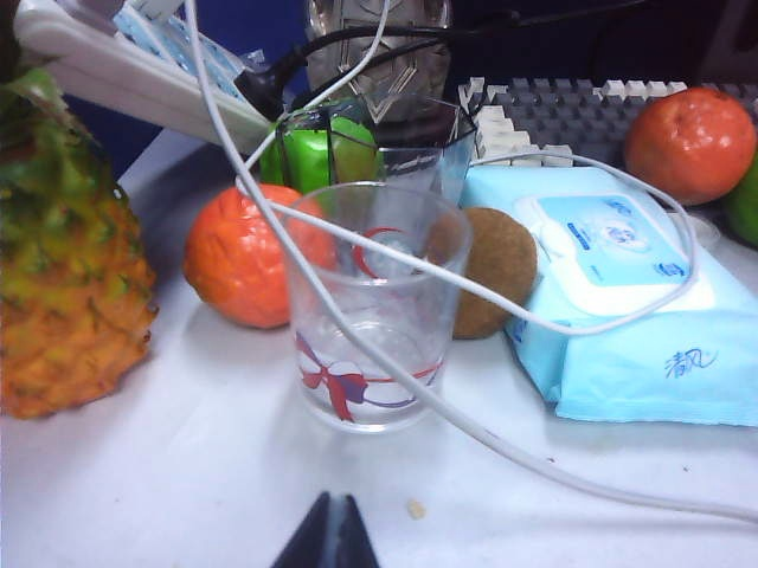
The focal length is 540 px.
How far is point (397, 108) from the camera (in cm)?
45.1
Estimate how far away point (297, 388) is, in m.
0.271
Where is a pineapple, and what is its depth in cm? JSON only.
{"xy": [77, 312], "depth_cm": 22.0}
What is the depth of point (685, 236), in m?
0.317
